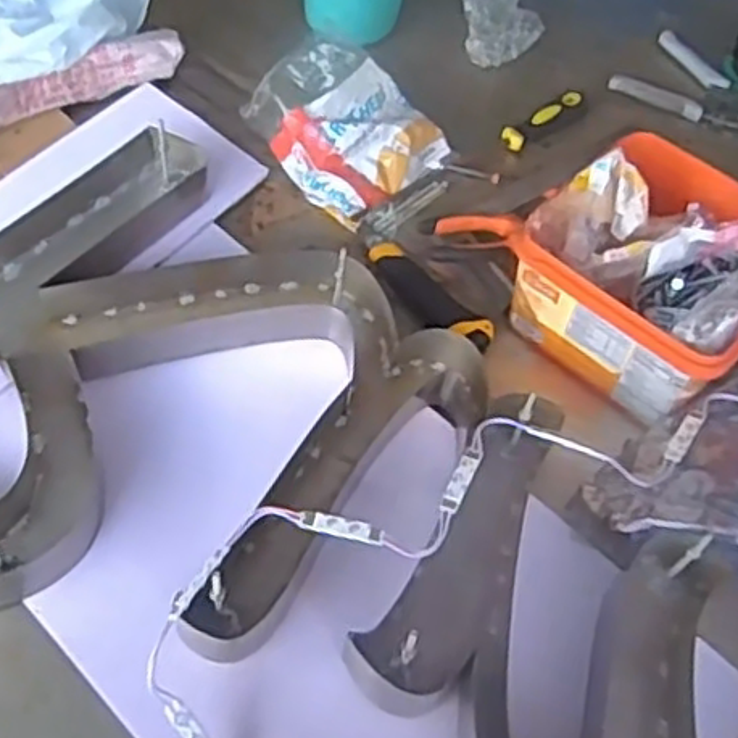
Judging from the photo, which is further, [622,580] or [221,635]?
[622,580]

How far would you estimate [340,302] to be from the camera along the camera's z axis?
2.776ft

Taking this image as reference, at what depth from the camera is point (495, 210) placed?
940 millimetres

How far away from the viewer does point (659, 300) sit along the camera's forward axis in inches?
31.03

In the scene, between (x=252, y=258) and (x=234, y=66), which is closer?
(x=252, y=258)

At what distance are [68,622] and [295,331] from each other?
0.287 m

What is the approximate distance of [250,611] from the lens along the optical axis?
2.275 ft

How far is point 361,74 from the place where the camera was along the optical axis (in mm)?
920

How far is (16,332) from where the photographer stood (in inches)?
30.83

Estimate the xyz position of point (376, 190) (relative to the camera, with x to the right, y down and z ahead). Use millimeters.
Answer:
(6, -172, 911)

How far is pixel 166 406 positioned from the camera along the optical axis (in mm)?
794

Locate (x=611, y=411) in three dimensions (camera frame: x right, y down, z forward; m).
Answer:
(0.202, 0.034, 0.822)

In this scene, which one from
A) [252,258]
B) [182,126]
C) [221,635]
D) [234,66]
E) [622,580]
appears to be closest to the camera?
[221,635]

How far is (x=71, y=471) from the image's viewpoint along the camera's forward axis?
0.762 metres

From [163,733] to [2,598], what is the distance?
14.9cm

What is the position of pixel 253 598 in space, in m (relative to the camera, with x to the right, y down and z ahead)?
(-0.083, 0.162, 0.700)

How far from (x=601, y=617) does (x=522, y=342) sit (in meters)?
0.256

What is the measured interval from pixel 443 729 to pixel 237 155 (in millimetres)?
545

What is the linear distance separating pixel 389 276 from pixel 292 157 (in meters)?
0.151

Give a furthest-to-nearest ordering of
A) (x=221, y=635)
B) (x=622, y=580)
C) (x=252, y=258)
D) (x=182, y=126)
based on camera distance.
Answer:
1. (x=182, y=126)
2. (x=252, y=258)
3. (x=622, y=580)
4. (x=221, y=635)

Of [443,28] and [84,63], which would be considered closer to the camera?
[84,63]

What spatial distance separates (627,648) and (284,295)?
0.396 meters

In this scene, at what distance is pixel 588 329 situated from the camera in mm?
776
